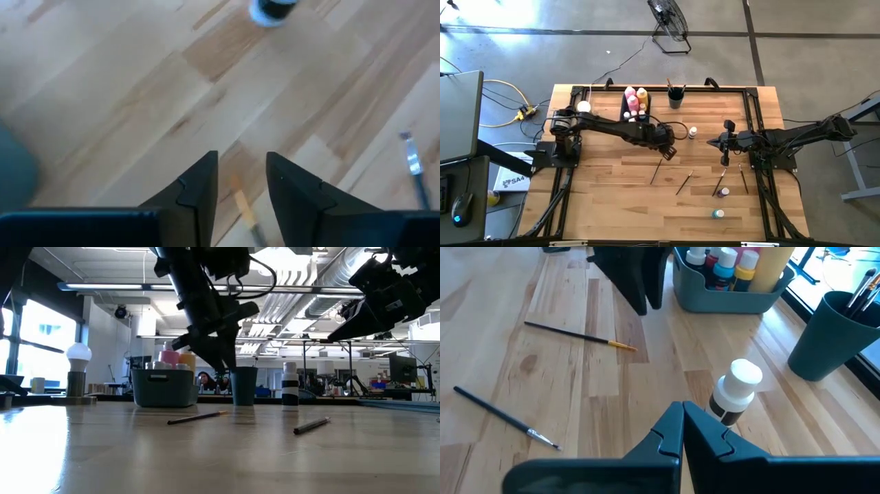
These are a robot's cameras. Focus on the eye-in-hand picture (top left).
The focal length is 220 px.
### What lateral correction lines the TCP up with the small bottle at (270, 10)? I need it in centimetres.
Right 2.9 centimeters

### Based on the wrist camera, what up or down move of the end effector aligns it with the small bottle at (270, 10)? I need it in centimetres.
Up 8.1 centimeters

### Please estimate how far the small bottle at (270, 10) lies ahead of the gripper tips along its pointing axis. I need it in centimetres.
10.0 centimeters

